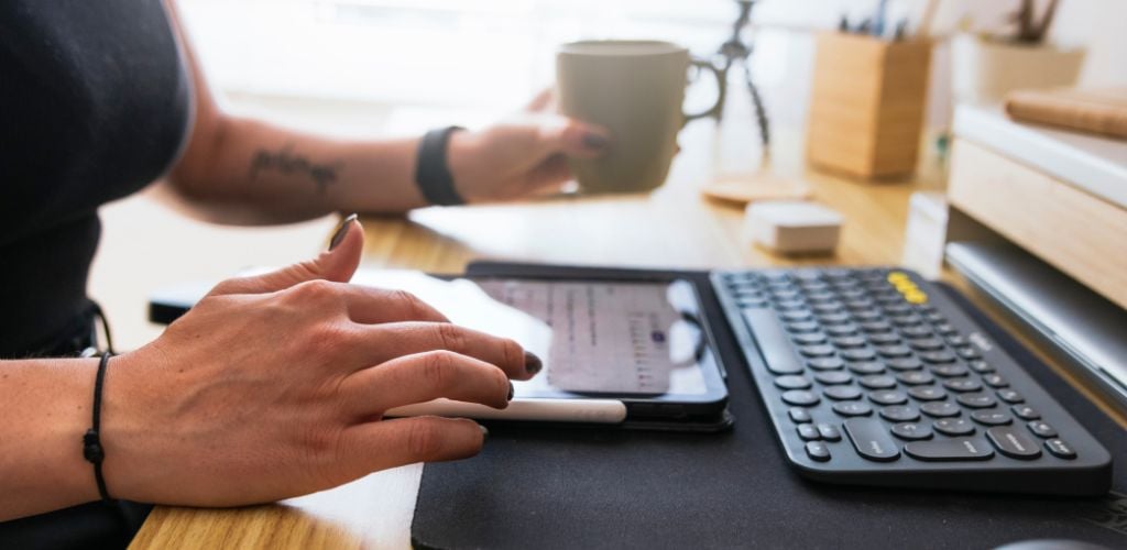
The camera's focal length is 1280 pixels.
Q: Find the true width of the wooden pen holder. Tell me briefly.
A: The wooden pen holder: about 9.2 centimeters.
Q: Give me a length estimate for the white box. Tell me briefly.
A: It comes to about 6.3 centimeters.
Q: For my lab report, what is the width of the coffee mug in hand @ column 627, row 108? Tell me briefly.
A: 9.3 centimeters, roughly.
Q: how far away is the coffee mug in hand @ column 627, row 108 from the camera in this shot
Tell me briefly.
A: Around 74.9 centimeters.
